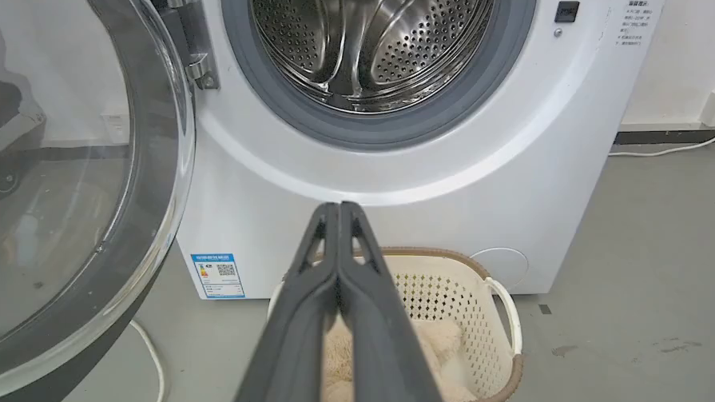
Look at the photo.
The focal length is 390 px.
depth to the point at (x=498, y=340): 50.5cm
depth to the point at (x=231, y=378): 59.5cm
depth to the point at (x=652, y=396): 56.3cm
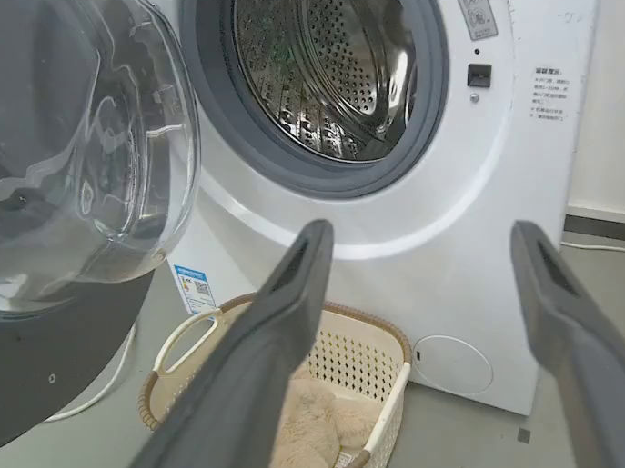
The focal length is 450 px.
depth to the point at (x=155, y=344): 86.8cm
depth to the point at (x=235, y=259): 71.6cm
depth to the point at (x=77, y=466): 69.4cm
